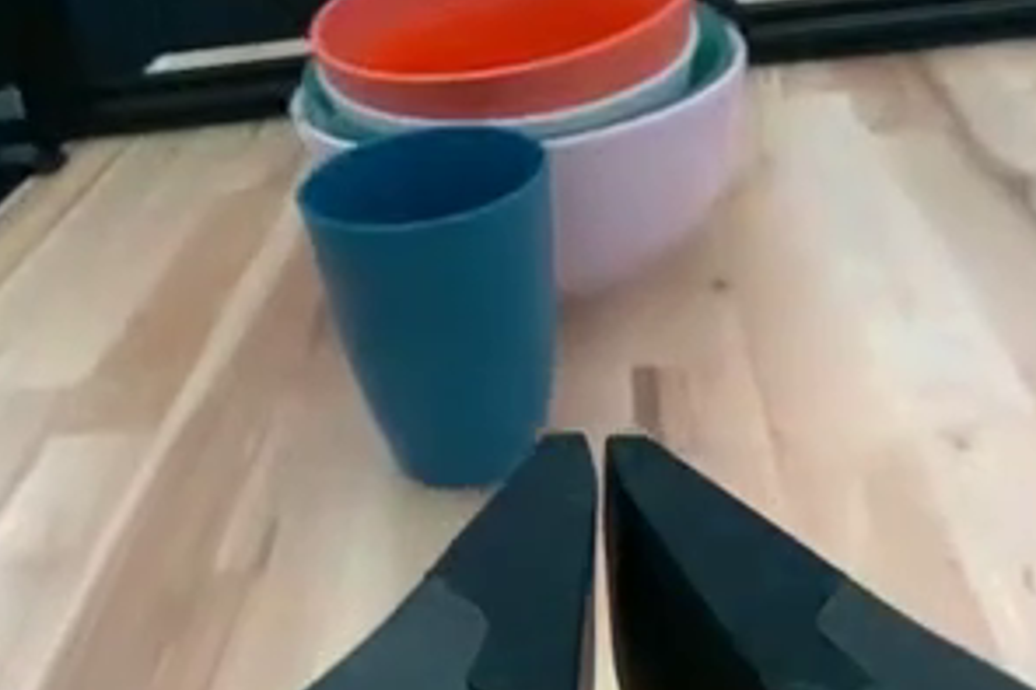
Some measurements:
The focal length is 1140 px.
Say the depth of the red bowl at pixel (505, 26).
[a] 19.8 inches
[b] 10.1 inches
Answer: a
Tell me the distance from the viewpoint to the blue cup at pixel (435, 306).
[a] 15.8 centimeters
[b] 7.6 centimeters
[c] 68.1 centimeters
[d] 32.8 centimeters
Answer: d
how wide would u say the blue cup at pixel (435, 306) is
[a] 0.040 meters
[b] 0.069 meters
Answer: b
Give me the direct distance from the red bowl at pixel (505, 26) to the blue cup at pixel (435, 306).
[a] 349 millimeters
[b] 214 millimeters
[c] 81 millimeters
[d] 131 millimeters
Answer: b
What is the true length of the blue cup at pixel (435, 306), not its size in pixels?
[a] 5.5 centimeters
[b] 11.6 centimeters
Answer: b
